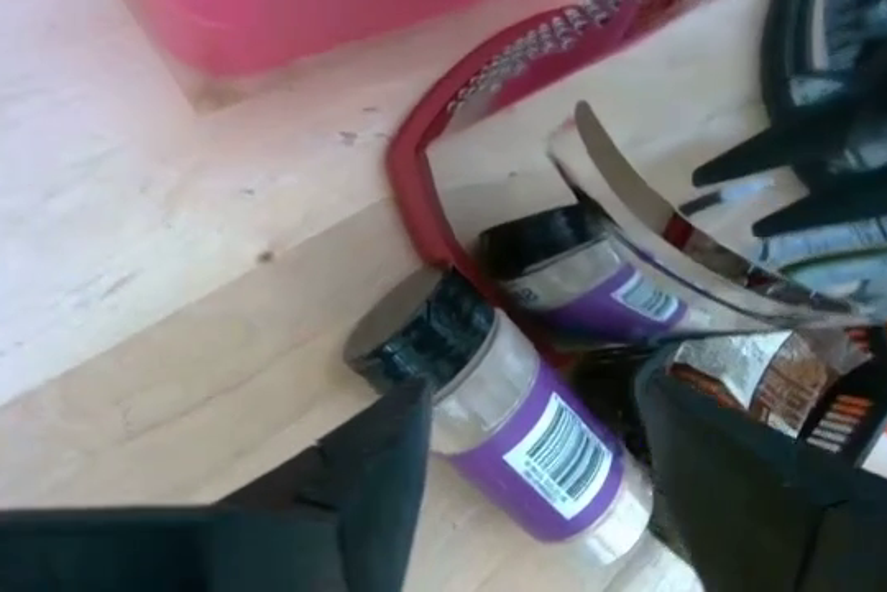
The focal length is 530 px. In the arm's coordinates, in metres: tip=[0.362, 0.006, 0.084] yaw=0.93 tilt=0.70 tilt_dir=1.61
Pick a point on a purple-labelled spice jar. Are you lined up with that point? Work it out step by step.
Purple-labelled spice jar: at (514, 418)
Where the gripper would land if lowered straight down: (376, 372)
Offset right in the picture ≈ 0.024 m
Offset up in the picture ≈ -0.012 m
Picture right, in the arm's axes = (cos(yaw), sin(yaw)) = (cos(0.93), sin(0.93)) = (0.598, 0.802)
Picture up, in the arm's axes = (-sin(yaw), cos(yaw)) = (-0.802, 0.598)
Move = offset right · picture right + offset up · picture up = 0.024 · (0.598, 0.802) + (-0.012) · (-0.802, 0.598) = (0.024, 0.012) m
Goal = tip + move = (0.362, 0.006) + (0.024, 0.012) = (0.386, 0.018) m
Length of the move = √(0.024² + 0.012²) = 0.027 m
Lined up (within 0.02 m)? 0.027 ≥ 0.02, so no
